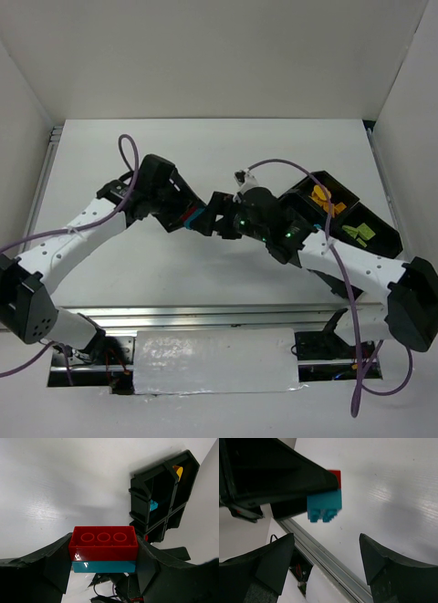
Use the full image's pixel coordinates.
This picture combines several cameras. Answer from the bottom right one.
Could you tell me the width of the cyan lego near (x=324, y=505)? [inches] -> 1.2 inches
I need to know which of the metal rail near (x=322, y=551) and the cyan lego near (x=324, y=505) is farther from the camera. -> the metal rail
